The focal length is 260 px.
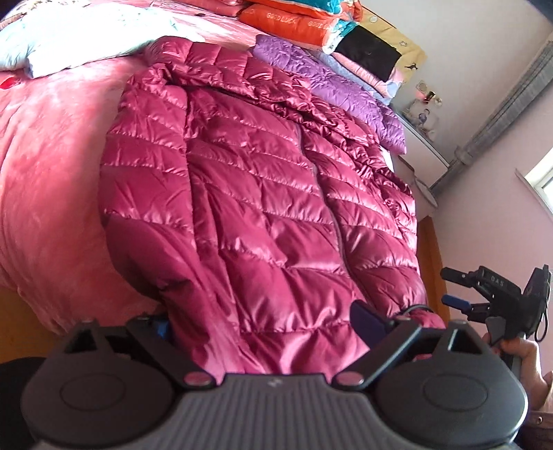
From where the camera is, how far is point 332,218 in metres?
0.256

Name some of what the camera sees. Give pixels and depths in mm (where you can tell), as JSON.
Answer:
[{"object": "folded pale blue jacket", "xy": [80, 37]}, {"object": "white nightstand", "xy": [421, 152], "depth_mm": 1385}, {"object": "shiny maroon puffer jacket", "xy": [249, 193], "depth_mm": 214}, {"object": "pink bed cover", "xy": [45, 166]}, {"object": "purple jacket", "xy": [328, 86], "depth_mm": 531}]

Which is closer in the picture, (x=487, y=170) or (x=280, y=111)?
(x=280, y=111)

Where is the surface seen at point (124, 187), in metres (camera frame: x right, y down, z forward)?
(-0.097, -0.036, 0.143)

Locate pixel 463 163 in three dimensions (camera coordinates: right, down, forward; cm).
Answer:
(134.4, -56.9, 142.0)

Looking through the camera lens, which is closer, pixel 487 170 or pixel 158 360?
pixel 158 360

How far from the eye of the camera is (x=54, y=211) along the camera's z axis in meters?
0.137

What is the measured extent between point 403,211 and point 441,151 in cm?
181.0

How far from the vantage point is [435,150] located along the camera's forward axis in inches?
53.57

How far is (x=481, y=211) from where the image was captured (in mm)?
1190

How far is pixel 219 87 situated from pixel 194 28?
1.911ft

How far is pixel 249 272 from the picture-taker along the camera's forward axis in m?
0.160

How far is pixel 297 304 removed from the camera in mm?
166

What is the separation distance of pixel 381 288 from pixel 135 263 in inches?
7.71

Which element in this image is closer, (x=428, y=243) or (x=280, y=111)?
(x=280, y=111)

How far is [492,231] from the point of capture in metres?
1.047

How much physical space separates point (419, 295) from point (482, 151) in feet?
6.067

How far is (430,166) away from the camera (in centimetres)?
142.0
